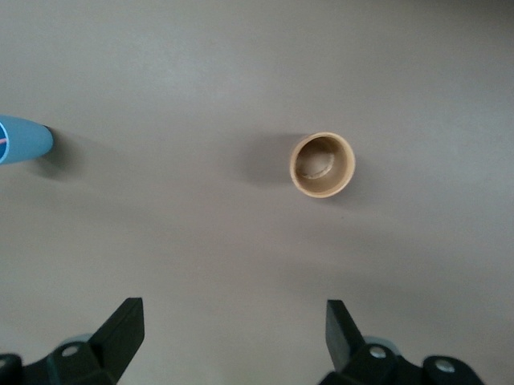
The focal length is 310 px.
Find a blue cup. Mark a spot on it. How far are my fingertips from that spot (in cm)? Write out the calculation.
Where the fingertips would meet: pixel (238, 306), depth ≈ 16.4 cm
Blue cup: pixel (26, 139), depth ≈ 47.2 cm
Forward = object depth − fingertip depth = 47.2 − 16.4 = 30.8 cm
Right of the fingertips ≈ -34.7 cm
Down from the fingertips ≈ -14.2 cm
Total distance = √(forward² + right² + down²) = √(30.8² + (-34.7)² + (-14.2)²) = 48.5 cm
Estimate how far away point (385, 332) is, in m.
0.561
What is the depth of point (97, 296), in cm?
59.4
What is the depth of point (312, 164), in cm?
51.4
